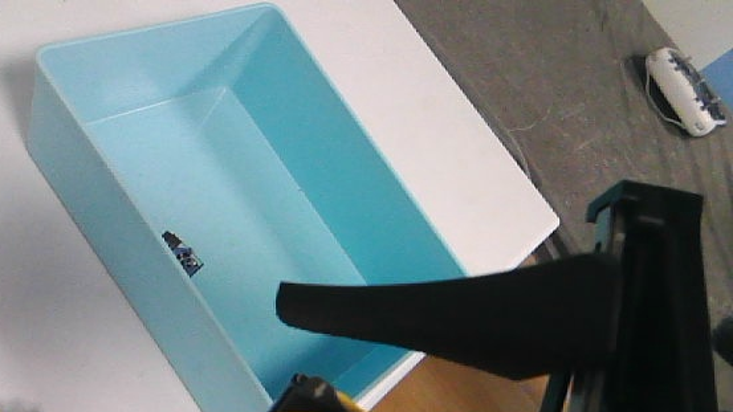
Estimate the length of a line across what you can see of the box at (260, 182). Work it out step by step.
Real size: about 25.1 cm
Edges: (116, 280), (355, 119)
Size in the image = sqrt((355 - 116)^2 + (280 - 119)^2) = 288 px
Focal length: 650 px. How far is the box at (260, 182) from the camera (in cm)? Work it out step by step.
Distance from the camera = focal length * real size / size in the image = 650 * 25.1 / 288 = 56.6 cm
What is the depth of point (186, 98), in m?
0.60
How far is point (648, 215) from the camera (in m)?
0.19
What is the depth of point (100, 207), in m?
0.47
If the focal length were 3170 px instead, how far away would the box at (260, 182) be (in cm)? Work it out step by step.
Distance from the camera = focal length * real size / size in the image = 3170 * 25.1 / 288 = 276.3 cm
